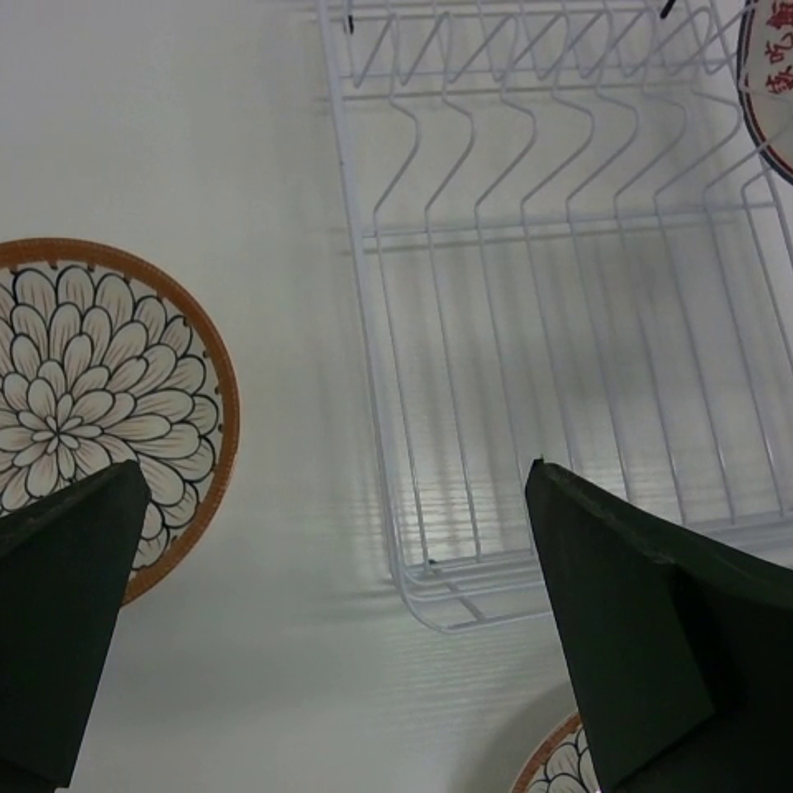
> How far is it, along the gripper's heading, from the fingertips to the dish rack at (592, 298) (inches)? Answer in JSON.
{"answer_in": 9.0}
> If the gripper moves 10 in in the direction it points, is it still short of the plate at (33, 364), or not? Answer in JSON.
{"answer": false}
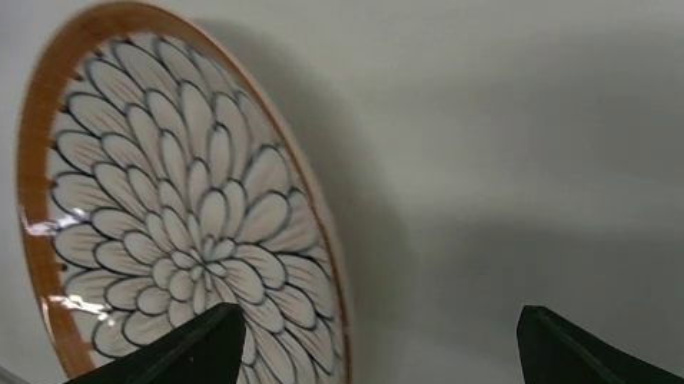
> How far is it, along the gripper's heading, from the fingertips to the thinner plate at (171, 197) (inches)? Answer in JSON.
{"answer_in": 3.6}
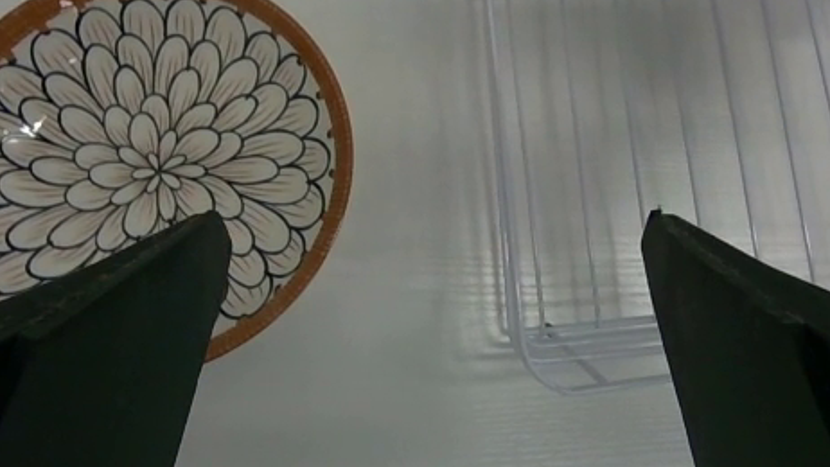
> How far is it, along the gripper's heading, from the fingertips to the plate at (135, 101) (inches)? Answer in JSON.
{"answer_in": 6.9}
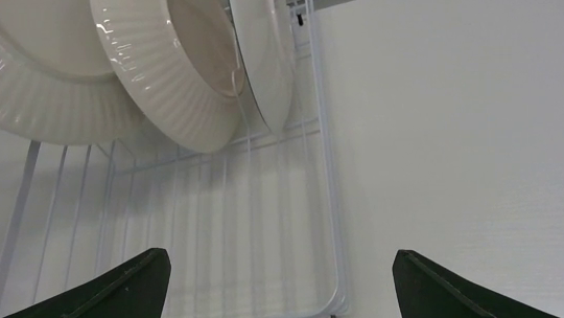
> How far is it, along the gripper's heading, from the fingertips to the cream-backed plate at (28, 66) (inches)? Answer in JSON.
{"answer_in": 8.2}
